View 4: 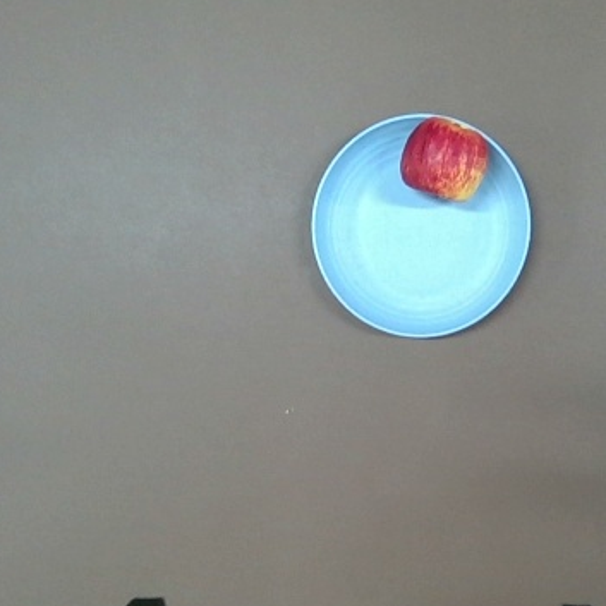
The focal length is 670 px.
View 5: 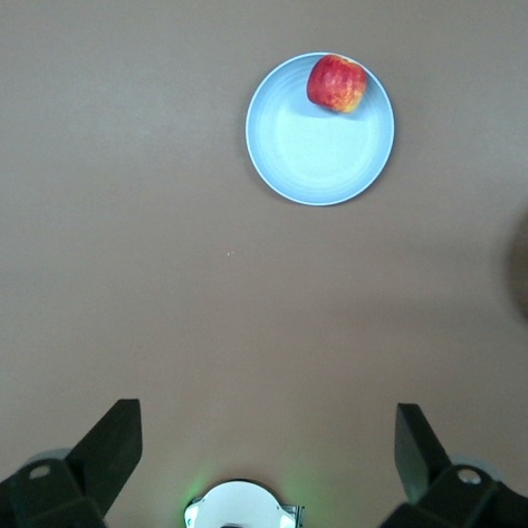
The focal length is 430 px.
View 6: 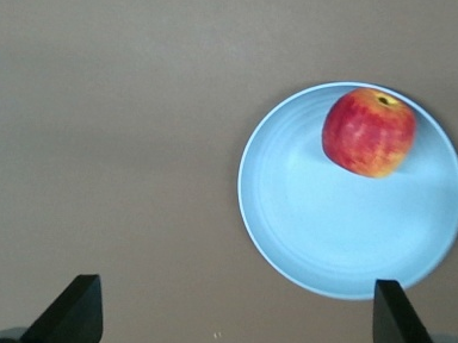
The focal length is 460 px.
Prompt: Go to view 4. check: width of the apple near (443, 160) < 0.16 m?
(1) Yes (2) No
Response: (1)

